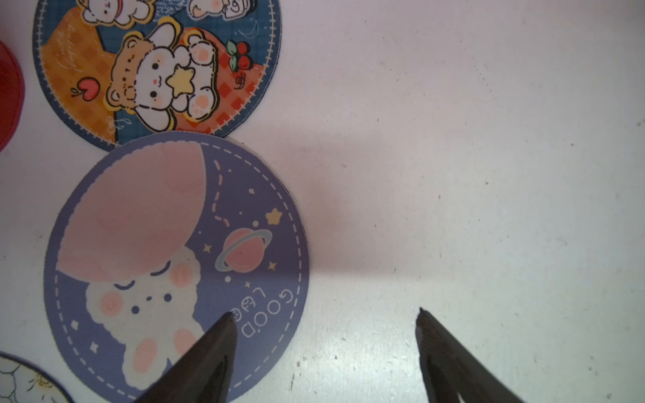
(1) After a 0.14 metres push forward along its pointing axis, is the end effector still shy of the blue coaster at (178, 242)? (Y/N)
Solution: N
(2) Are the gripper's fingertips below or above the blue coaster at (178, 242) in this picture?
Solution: below
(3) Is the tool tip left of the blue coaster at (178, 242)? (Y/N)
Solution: N
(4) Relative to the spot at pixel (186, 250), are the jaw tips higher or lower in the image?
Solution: lower
